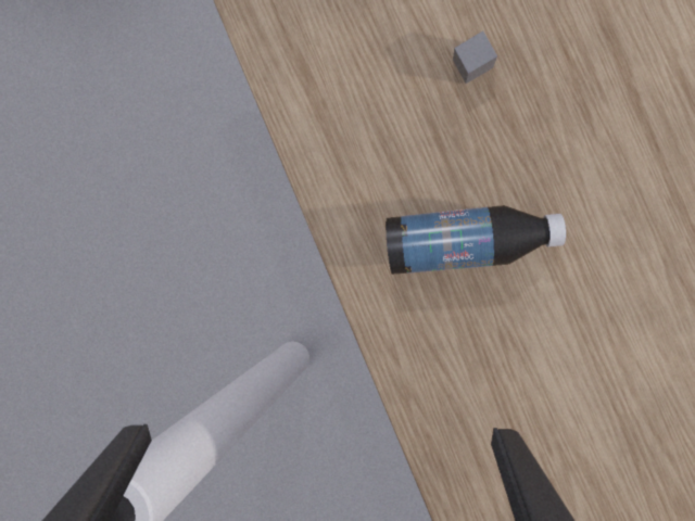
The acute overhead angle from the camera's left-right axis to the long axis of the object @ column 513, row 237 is 6 deg.
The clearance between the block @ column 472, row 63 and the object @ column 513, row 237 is 128 millimetres.
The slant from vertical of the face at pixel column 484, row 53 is 90 deg.
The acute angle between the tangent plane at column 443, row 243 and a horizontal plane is 5 deg.
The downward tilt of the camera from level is 80 deg.
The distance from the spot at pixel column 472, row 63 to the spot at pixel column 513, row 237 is 170 millimetres.
